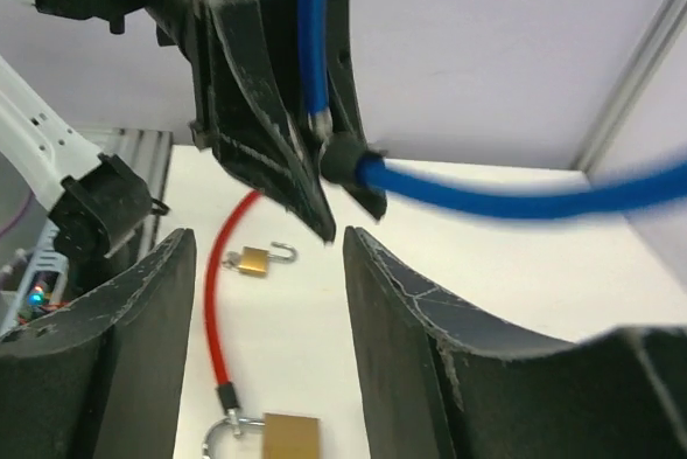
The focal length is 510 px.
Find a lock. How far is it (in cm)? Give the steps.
Position in the image: (249, 261)
Edges: (226, 266), (296, 255)
Size in the image = √((296 − 226)² + (266 − 255)²) = 71 px
True size ≈ 8.8 cm
Depth = focal length × true size / size in the image = 510 × 8.8 / 71 = 63.2 cm
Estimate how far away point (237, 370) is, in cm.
49.6
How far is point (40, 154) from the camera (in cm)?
44.9
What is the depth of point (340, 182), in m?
0.229
